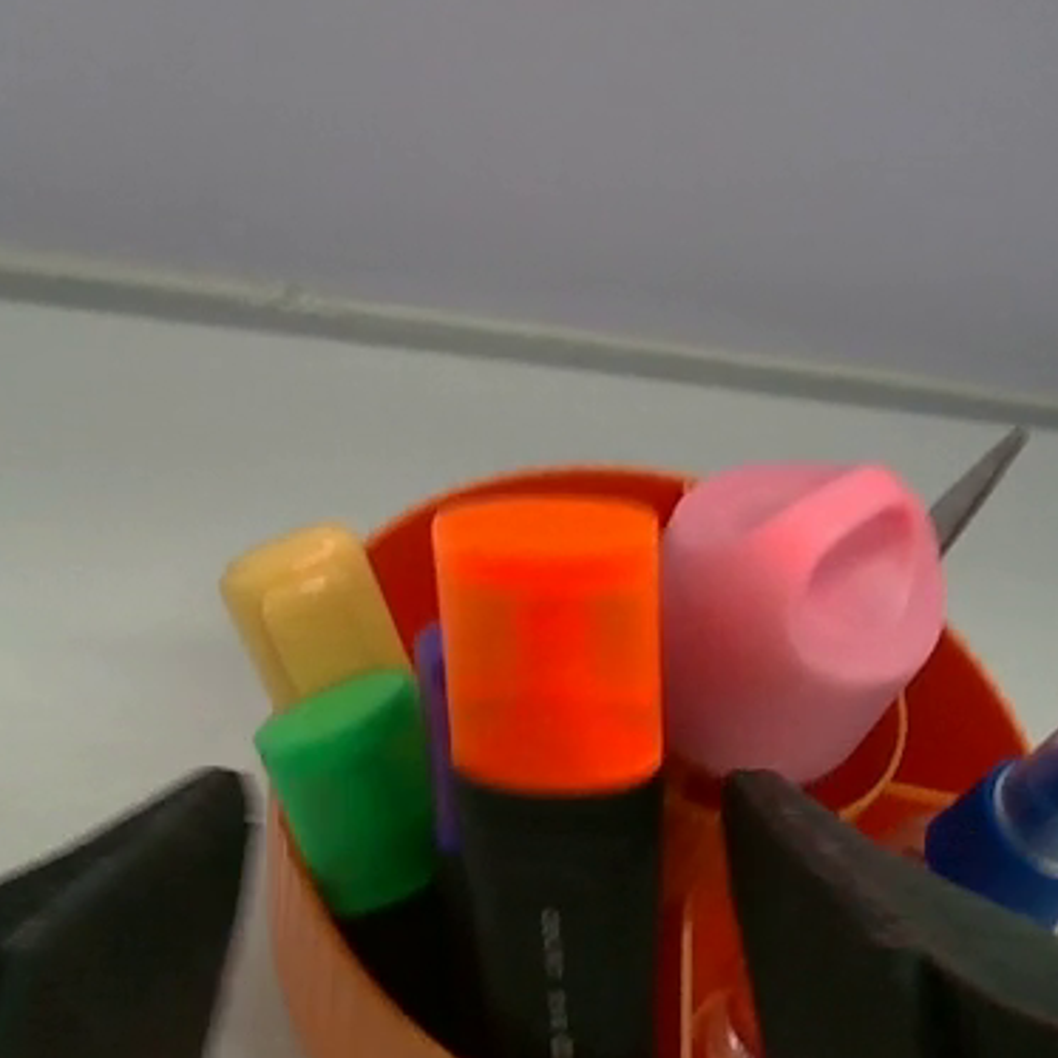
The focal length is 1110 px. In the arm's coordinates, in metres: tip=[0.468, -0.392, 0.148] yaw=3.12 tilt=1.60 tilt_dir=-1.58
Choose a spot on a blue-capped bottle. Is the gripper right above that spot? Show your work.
Blue-capped bottle: at (1036, 838)
Going straight down, the gripper lands at: (480, 789)
Error right in the picture ≈ 0.074 m
Error up in the picture ≈ -0.006 m
Picture right, in the arm's axes = (cos(yaw), sin(yaw)) = (cos(3.12), sin(3.12)) = (-1.000, 0.022)
Picture up, in the arm's axes = (-sin(yaw), cos(yaw)) = (-0.022, -1.000)
Move = error right × picture right + error up × picture up = 0.074 × (-1.000, 0.022) + (-0.006) × (-0.022, -1.000) = (-0.074, 0.008) m
New position = tip + move = (0.468, -0.392) + (-0.074, 0.008) = (0.394, -0.384) m
Distance to move = √((-0.074)² + 0.008²) = 0.074 m
Lined up (within 0.02 m)? 0.074 ≥ 0.02, so no
